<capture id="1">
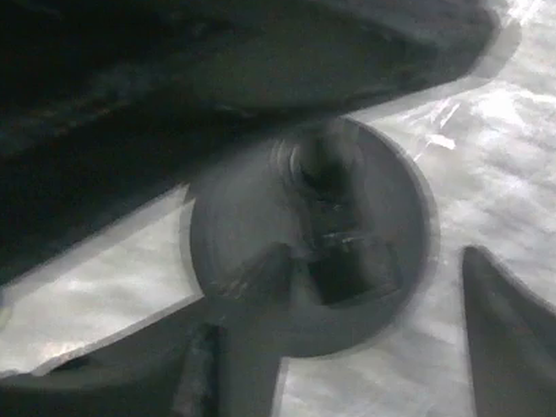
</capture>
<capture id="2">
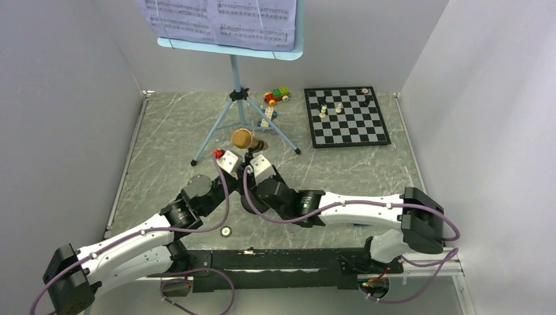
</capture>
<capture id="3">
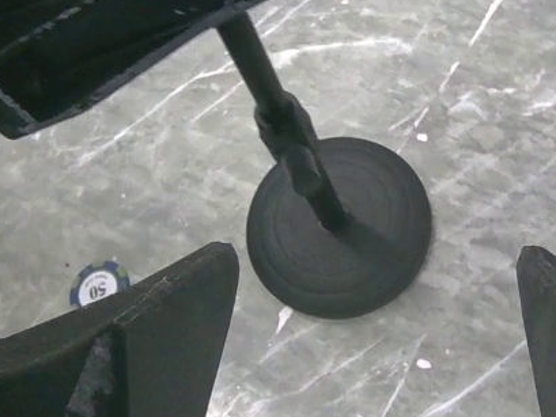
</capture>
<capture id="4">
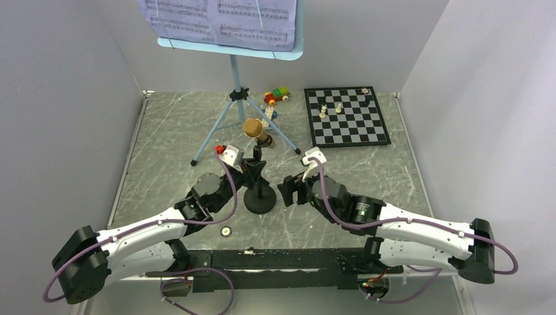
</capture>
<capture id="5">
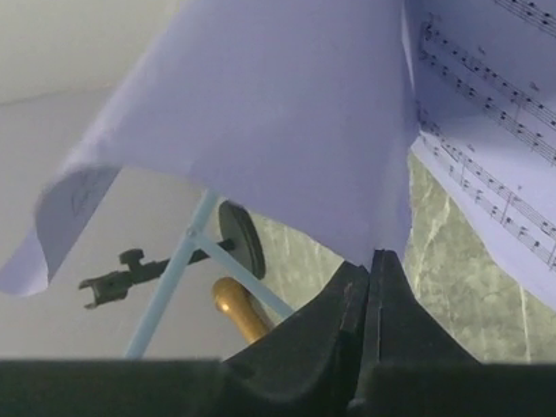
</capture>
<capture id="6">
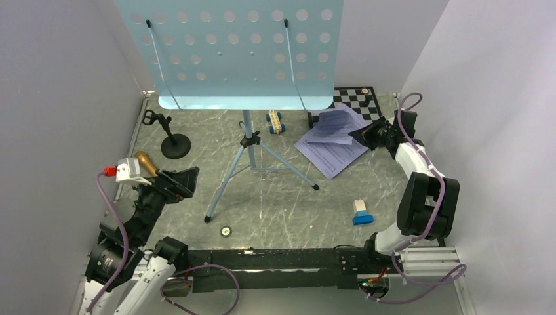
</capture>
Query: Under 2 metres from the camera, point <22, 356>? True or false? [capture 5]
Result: true
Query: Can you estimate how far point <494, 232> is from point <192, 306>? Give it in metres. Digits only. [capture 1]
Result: 0.215
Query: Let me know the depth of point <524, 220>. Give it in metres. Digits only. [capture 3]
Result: 0.336
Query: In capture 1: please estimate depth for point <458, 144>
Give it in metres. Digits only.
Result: 0.291
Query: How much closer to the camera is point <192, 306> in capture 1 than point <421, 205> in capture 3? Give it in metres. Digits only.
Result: 0.247
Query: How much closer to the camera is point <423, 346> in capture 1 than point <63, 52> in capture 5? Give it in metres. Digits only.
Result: 0.557
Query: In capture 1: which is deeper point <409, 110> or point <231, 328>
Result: point <409, 110>
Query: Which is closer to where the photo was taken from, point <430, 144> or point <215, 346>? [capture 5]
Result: point <430, 144>
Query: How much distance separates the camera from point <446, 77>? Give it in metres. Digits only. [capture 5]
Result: 0.286
